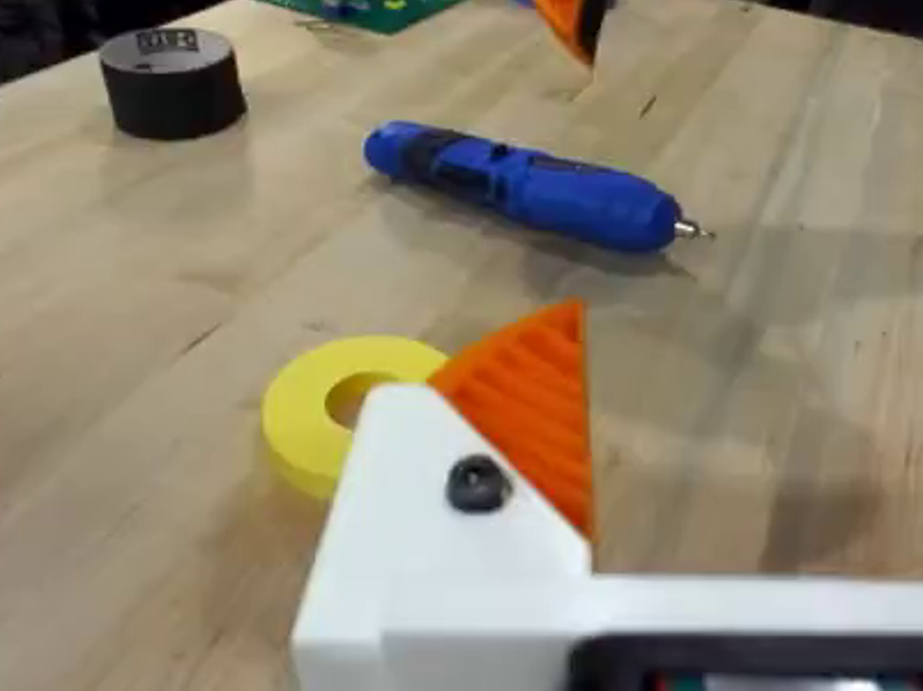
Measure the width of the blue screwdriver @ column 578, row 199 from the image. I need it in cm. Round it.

4 cm

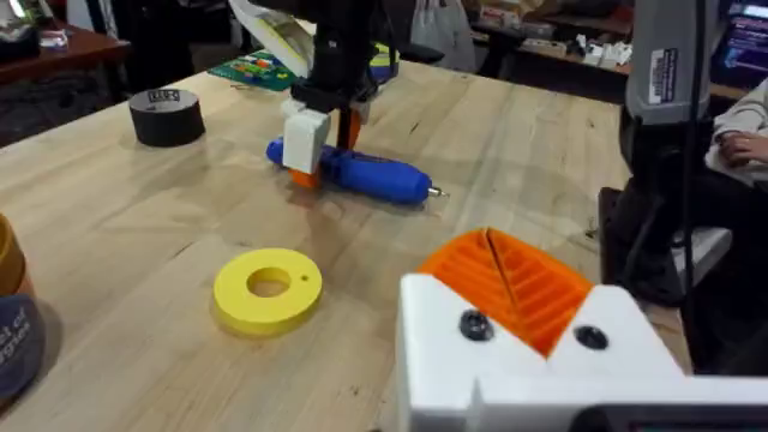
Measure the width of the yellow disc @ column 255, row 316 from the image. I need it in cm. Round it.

8 cm

